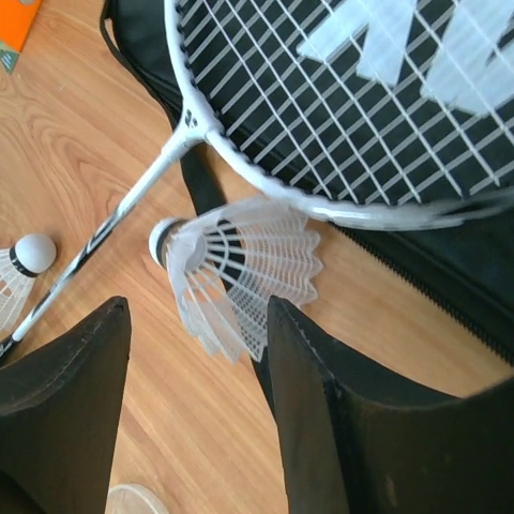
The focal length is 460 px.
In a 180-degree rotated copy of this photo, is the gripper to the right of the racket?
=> Yes
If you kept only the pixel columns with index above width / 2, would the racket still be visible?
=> Yes
